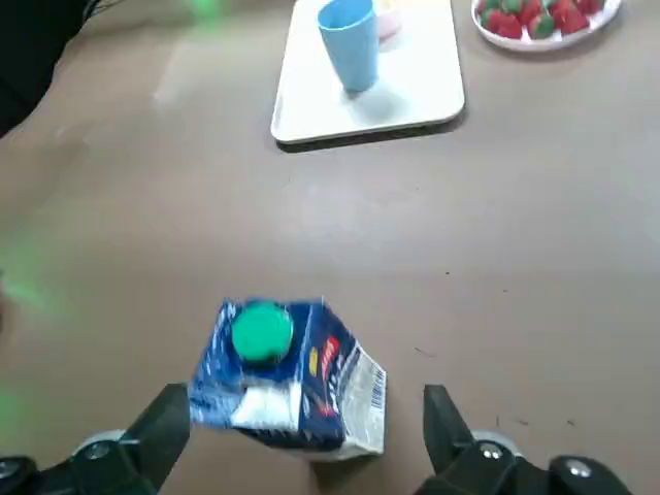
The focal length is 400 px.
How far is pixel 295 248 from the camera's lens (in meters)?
0.474

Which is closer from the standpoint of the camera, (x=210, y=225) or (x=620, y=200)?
(x=620, y=200)

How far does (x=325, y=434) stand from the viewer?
0.221m

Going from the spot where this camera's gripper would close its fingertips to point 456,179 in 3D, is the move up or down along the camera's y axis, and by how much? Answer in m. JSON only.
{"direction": "up", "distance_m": 0.135}

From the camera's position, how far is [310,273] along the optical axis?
45.1 cm

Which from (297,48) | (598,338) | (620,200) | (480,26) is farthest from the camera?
(297,48)

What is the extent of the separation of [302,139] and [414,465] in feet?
1.333

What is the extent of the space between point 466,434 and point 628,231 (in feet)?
1.242

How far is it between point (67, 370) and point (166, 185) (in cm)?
27.5

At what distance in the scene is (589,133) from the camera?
44.8 cm

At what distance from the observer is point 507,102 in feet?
1.641

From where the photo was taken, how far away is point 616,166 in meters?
0.420

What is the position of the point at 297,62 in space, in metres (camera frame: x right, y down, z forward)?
(-0.055, -0.302, 0.643)

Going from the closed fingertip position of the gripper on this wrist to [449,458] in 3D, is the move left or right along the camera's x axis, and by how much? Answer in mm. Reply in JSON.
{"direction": "right", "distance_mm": 41}

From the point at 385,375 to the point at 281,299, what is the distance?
0.142 meters

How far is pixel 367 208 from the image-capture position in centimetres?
47.4

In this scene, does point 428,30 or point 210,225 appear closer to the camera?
point 210,225

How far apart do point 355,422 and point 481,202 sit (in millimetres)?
280

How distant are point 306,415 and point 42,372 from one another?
17.33 inches

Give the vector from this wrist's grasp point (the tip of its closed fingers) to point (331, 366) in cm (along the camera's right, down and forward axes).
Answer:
(0.9, 1.7, 8.7)

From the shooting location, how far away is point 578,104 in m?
0.472

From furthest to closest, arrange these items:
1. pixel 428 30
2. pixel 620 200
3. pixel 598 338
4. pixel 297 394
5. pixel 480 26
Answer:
pixel 428 30 → pixel 480 26 → pixel 620 200 → pixel 598 338 → pixel 297 394

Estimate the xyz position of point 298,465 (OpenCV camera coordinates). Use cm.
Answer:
(-2.9, 19.4, 35.6)

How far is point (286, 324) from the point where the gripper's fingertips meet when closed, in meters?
0.061

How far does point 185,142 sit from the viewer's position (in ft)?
2.048

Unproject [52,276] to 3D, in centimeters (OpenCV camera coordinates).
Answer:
(-39.1, 3.9, 55.4)

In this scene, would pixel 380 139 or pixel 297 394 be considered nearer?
pixel 297 394
